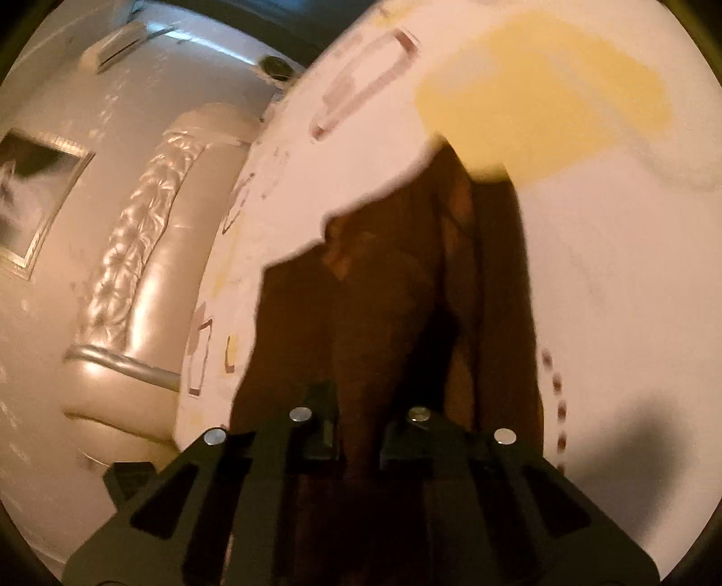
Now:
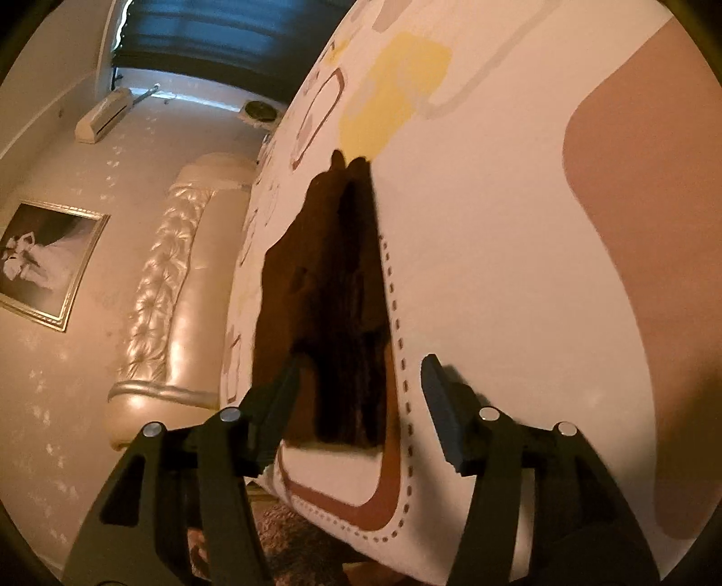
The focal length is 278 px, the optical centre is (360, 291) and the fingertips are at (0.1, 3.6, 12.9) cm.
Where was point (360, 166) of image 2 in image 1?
[495, 181]
